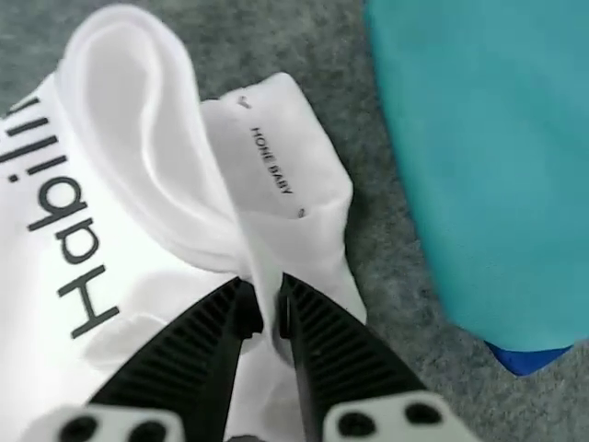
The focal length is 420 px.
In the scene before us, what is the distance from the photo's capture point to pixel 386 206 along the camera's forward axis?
0.184 meters

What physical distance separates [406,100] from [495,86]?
0.113 ft

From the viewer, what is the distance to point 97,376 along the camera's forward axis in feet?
0.489

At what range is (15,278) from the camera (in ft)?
0.500

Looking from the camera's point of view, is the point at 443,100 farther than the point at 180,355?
Yes

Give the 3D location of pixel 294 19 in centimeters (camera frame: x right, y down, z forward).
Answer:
(0.4, -8.4, 18.0)

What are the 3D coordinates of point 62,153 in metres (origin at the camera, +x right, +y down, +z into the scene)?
(-0.081, -0.023, 0.154)

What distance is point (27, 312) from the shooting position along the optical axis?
15.2 centimetres

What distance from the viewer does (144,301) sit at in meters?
0.150

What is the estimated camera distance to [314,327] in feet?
0.333

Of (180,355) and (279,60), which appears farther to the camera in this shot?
(279,60)

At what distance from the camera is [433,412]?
0.076 meters

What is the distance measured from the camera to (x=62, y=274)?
0.499 feet

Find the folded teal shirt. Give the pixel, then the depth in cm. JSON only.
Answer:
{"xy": [488, 146], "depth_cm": 15.4}

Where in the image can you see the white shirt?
[183,174]

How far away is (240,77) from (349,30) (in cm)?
5.3

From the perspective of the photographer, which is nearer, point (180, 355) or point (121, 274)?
point (180, 355)

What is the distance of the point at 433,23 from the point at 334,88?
4.5cm

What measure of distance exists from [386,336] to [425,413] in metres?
0.108
